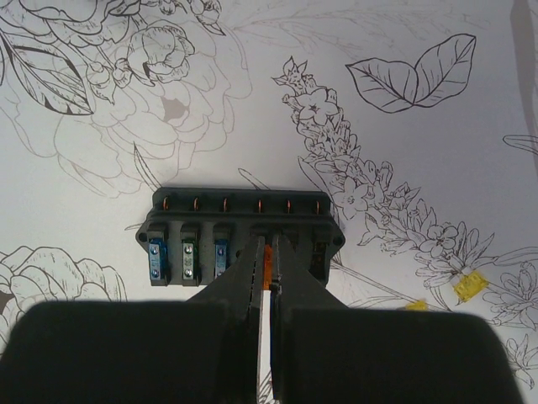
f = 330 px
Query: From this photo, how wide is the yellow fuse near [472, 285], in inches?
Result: approx. 0.7 in
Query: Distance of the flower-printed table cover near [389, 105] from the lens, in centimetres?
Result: approx. 17.2 cm
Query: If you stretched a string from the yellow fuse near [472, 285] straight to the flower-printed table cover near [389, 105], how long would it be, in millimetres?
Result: approx. 125 mm
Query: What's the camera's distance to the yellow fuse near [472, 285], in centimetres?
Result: approx. 20.5 cm
